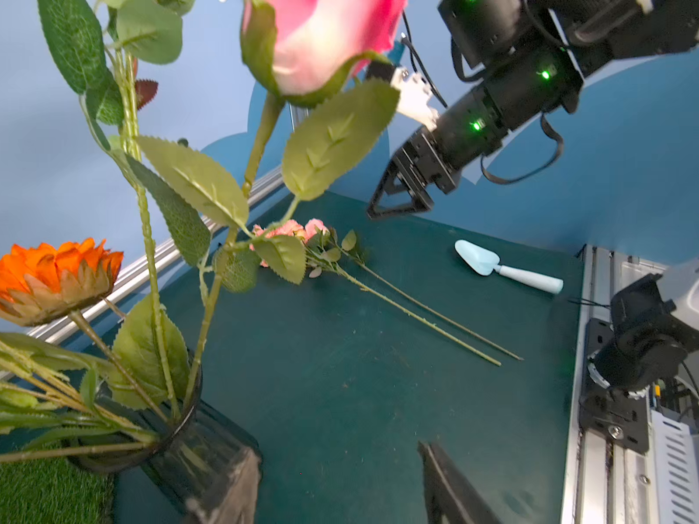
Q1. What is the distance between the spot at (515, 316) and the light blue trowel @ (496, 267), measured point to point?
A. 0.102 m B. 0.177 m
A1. A

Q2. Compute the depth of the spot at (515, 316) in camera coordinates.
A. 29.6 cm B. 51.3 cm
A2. B

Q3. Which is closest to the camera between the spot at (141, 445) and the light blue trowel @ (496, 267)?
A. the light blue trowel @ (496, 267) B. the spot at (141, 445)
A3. B

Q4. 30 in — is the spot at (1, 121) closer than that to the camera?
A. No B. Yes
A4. B

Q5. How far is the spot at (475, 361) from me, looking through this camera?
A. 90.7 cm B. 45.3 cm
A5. B

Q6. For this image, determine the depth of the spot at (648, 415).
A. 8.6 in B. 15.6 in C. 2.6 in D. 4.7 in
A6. B

